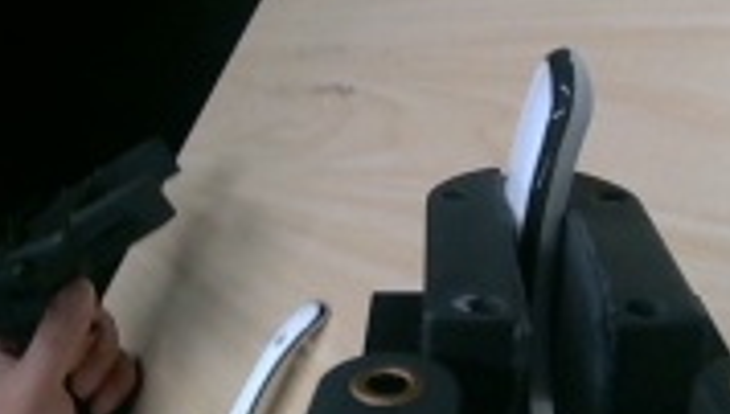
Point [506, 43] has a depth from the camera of 35 cm.
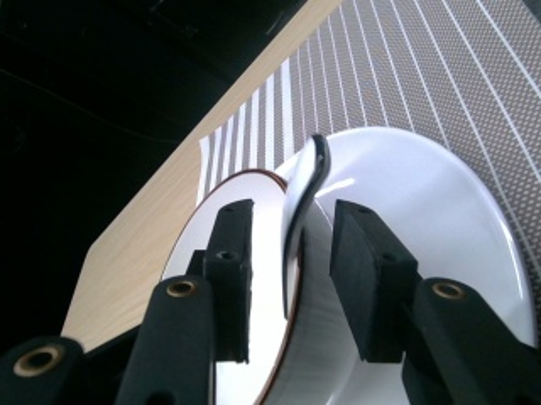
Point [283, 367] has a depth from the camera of 11 cm.
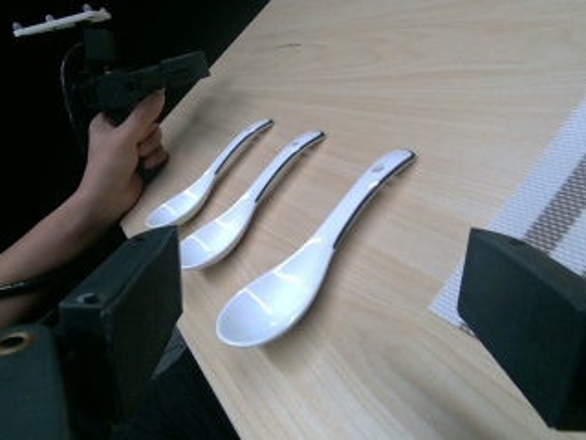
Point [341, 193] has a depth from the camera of 23 cm.
